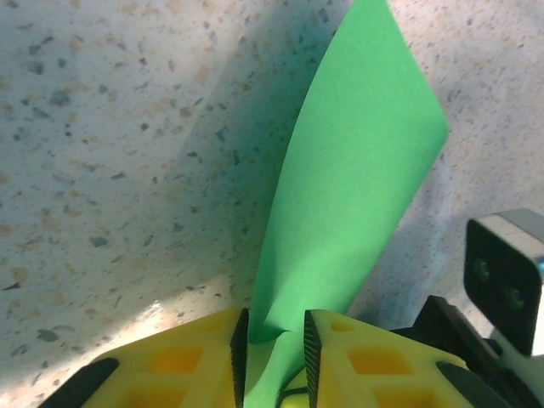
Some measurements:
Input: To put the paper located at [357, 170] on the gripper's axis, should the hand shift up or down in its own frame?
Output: up
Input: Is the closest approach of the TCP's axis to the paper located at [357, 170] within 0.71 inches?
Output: no
